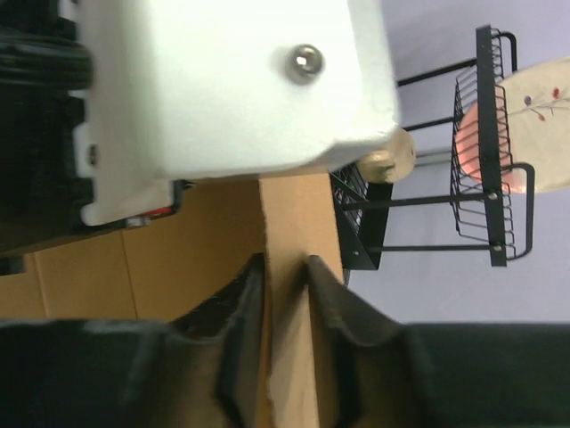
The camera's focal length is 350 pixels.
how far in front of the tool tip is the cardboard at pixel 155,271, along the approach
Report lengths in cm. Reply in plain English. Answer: The forward distance from the fingertips along the gripper's axis to the cardboard at pixel 155,271 is 2.5 cm.
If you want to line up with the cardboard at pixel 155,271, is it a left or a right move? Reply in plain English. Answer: To line up with the cardboard at pixel 155,271, the gripper must shift left.
